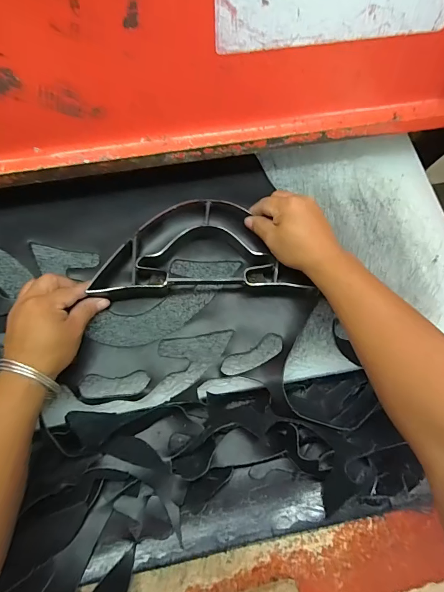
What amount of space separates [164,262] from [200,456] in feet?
0.765

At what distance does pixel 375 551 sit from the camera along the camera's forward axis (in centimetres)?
37.4

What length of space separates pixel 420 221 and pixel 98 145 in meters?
0.430

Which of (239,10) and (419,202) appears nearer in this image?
(239,10)

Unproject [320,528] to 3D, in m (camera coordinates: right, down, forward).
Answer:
(0.103, 0.239, 0.382)

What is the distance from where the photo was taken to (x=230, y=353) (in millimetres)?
422

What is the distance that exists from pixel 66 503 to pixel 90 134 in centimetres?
40.0

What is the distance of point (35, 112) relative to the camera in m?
0.375

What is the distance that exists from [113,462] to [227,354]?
170 mm

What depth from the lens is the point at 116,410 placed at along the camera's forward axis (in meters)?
0.404

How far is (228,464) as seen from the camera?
0.406 m

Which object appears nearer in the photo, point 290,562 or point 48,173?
point 290,562

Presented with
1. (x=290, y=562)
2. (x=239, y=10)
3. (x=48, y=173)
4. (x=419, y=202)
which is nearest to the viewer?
(x=239, y=10)

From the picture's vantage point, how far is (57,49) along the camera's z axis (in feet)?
1.047

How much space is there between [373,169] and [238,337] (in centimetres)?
32.0

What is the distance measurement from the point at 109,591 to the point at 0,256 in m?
0.378

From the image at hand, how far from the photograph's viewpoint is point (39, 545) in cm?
37.4

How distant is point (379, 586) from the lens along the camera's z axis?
1.193ft

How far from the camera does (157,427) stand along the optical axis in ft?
1.393

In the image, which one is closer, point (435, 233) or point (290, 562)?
point (290, 562)

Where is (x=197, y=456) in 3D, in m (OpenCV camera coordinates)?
(-0.026, 0.179, 0.420)

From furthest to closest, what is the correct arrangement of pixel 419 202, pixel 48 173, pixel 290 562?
1. pixel 419 202
2. pixel 48 173
3. pixel 290 562

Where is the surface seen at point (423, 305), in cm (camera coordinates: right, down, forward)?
(25.3, 1.2, 44.1)
